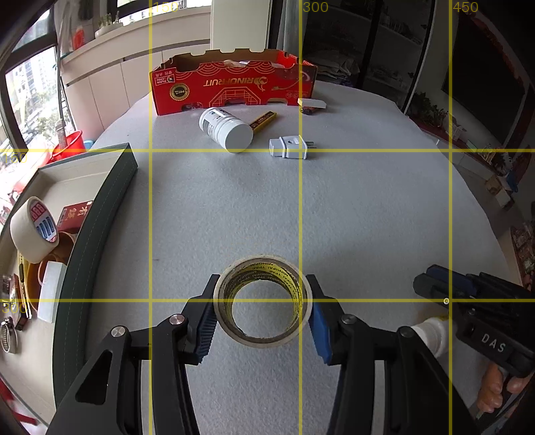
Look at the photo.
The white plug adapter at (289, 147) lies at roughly 21.9 cm from the camera.
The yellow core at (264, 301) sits 13.7 cm from the camera.
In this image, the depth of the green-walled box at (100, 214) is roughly 13.8 cm.
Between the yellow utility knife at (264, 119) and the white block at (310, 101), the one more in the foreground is the yellow utility knife.
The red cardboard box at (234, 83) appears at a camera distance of 28.3 cm.
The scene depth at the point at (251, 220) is 17.6 cm.
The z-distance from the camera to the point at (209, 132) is 22.6 cm.
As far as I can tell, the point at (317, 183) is 20.9 cm from the camera.
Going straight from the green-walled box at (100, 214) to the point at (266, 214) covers 15.1 cm.
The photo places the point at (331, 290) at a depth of 14.3 cm.
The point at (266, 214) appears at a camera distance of 18.0 cm.
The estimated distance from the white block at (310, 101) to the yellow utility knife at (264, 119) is 11.9 cm.
